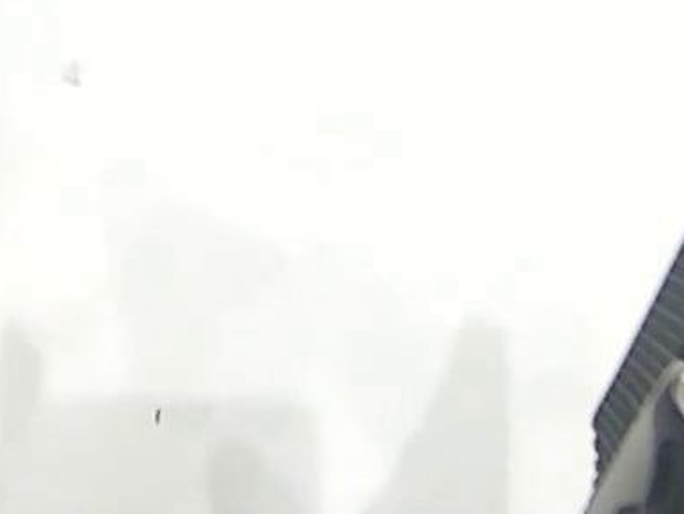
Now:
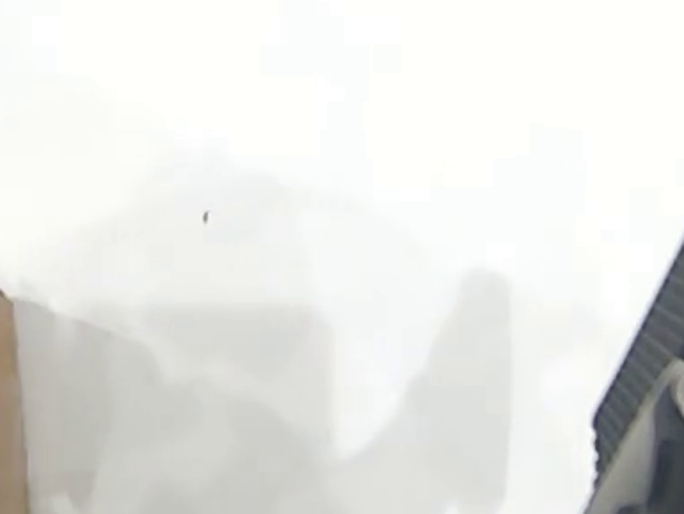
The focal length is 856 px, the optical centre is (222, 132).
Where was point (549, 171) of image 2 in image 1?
[539, 350]
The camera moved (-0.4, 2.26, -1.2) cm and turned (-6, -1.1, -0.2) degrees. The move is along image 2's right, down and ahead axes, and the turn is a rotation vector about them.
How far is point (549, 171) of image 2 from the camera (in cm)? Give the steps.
Same point in image 1: (539, 350)
Lens distortion: small
Without the rotation = (539, 350) rotated by (6, 1.1, 0.2) degrees = (550, 259)
Parallax in y = 259 − 171 = 88 px
Pixels from centre = 259 − 132 = 127 px
Depth = (focal length × move down − pixels from centre × move ahead) / parallax = (856 × 2.26 − 127 × (-1.2)) / 88 = (1934.56 − (-152.4)) / 88 = 2086.96 / 88 = 23.7 cm
